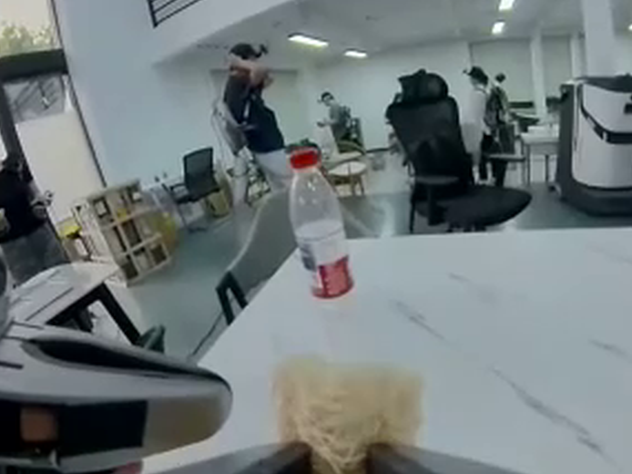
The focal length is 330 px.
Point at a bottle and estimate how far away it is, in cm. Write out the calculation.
Location: (318, 218)
Edge pixels: (299, 149), (336, 295)
Span in the image = sqrt((336 - 299)**2 + (295 - 149)**2) = 151 px
Actual span ~ 18.8 cm
Distance from the camera = focal length * actual span / span in the image = 330 * 18.8 / 151 = 41.1 cm
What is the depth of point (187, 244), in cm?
350.7
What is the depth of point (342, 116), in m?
4.82
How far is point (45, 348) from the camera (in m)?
0.12
